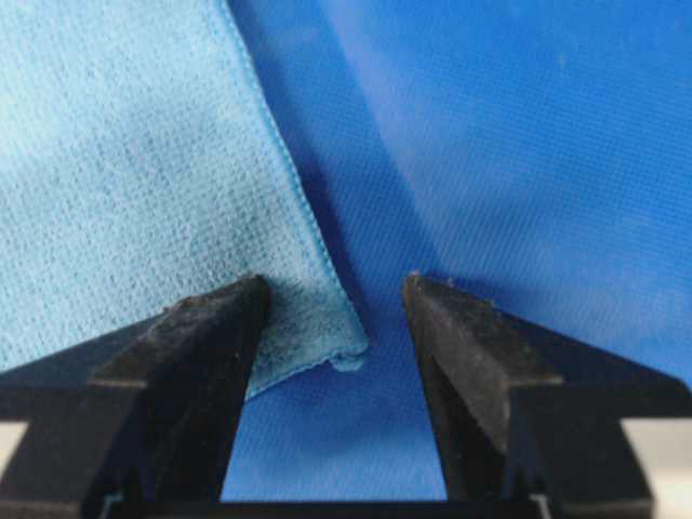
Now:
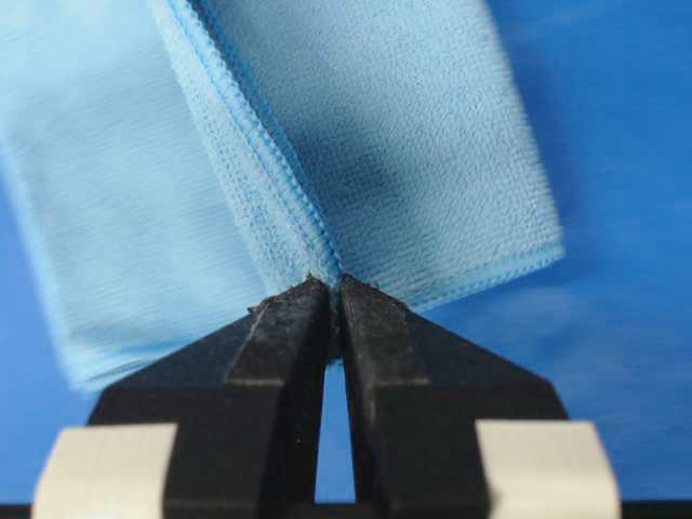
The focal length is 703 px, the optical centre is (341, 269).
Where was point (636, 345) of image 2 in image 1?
out of view
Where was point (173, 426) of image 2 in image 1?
on the gripper
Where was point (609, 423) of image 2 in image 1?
out of view
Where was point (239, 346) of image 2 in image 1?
on the gripper
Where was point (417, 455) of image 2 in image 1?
on the gripper
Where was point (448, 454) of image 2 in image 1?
on the gripper
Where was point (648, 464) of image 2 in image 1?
out of view
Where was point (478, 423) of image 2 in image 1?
on the gripper
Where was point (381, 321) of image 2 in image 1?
on the gripper
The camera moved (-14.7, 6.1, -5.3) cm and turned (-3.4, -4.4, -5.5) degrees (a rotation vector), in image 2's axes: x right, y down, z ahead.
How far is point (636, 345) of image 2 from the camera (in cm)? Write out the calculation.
Same point in image 1: out of view, so can't triangulate
Estimated depth ~ 21.4 cm
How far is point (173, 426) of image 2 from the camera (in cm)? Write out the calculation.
Same point in image 1: it moves with the camera, so can't triangulate
Estimated depth ~ 7.5 cm
